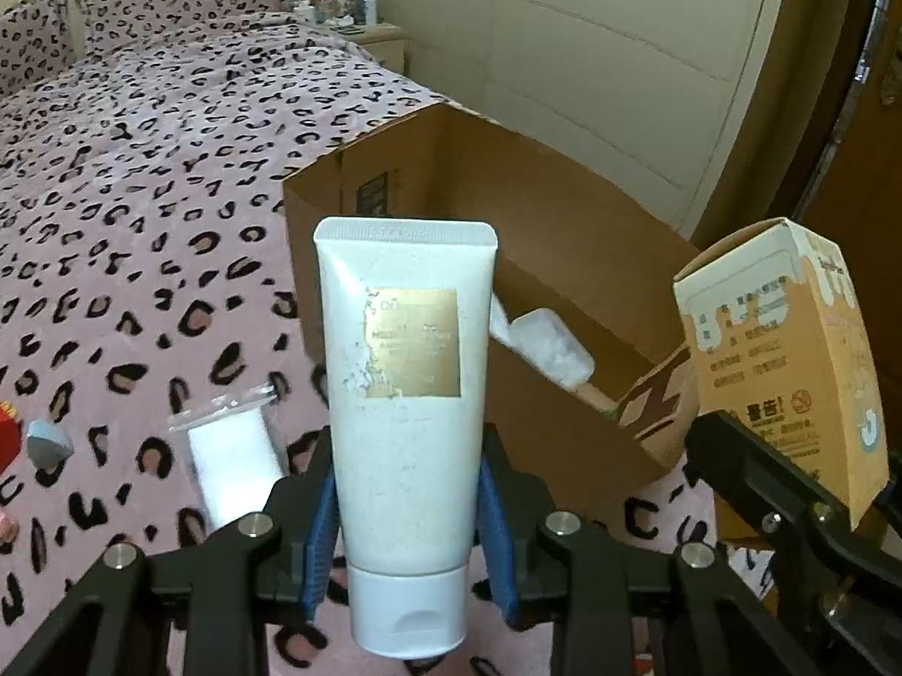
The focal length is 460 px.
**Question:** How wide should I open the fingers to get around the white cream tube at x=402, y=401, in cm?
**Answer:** 3.3

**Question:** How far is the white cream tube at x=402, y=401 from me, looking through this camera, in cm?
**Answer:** 9.4

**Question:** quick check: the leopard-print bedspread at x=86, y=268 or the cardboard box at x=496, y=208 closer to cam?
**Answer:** cardboard box

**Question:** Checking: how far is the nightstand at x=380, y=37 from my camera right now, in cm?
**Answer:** 150.0

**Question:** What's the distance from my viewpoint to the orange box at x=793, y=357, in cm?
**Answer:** 8.0

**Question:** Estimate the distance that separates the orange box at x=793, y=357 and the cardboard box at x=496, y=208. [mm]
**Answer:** 262

